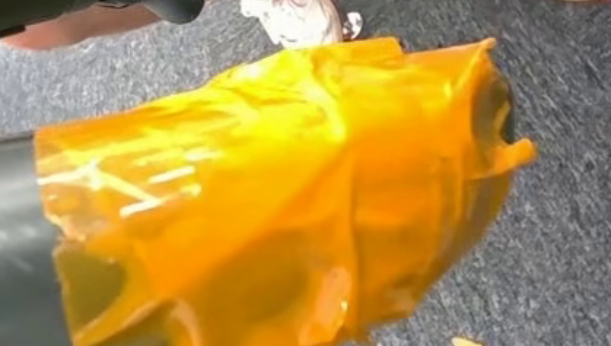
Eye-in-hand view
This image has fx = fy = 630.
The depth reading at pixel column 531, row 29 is 766 mm.
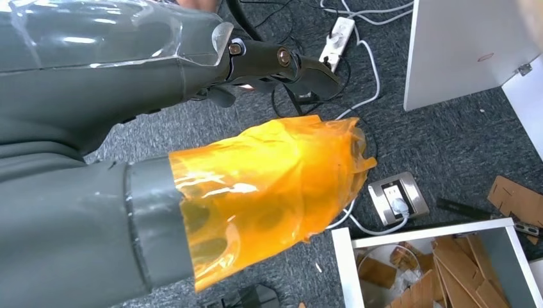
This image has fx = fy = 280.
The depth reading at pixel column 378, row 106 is 716 mm.
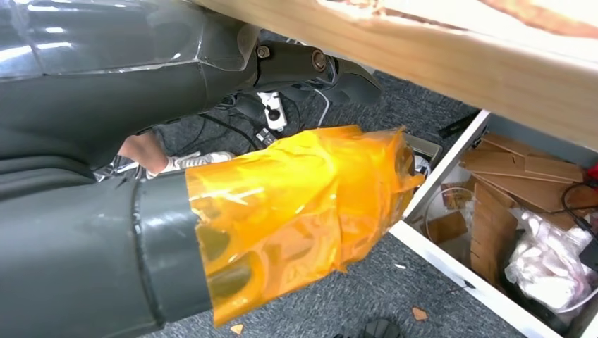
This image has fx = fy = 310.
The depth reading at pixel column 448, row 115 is 776 mm.
